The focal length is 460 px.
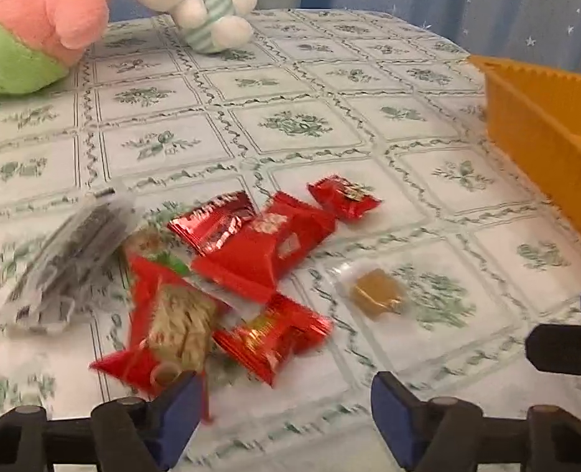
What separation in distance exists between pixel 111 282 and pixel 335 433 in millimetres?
129

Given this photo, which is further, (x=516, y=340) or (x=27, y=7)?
(x=27, y=7)

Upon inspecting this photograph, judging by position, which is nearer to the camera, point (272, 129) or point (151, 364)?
point (151, 364)

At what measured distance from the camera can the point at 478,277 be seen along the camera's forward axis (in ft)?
0.802

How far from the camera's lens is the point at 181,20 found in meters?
0.410

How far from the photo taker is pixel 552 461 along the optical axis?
6.5 centimetres

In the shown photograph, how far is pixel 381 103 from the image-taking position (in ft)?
1.290

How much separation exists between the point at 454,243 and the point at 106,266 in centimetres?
19.5

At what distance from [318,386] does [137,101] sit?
28.2cm

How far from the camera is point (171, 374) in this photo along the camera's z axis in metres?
0.162

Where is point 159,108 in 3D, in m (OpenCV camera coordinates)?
(-0.103, -0.102, 0.349)

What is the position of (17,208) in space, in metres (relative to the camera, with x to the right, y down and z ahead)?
(-0.166, -0.019, 0.249)

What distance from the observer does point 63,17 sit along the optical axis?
0.992ft

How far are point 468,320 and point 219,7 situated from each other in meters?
0.377

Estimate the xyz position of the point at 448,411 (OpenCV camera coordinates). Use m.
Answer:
(0.035, 0.038, 0.093)

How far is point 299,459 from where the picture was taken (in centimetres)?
16.1

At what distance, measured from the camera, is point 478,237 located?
0.270 m

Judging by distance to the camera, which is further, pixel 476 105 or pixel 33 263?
pixel 476 105

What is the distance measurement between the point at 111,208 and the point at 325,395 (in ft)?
0.444

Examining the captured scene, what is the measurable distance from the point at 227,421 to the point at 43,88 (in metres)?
0.360

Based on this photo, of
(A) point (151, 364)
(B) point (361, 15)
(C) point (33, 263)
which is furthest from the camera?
(B) point (361, 15)

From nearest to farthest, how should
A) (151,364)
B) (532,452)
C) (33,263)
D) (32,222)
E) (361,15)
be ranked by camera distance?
(532,452), (151,364), (33,263), (32,222), (361,15)

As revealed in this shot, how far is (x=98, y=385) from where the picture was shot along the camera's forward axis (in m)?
0.174
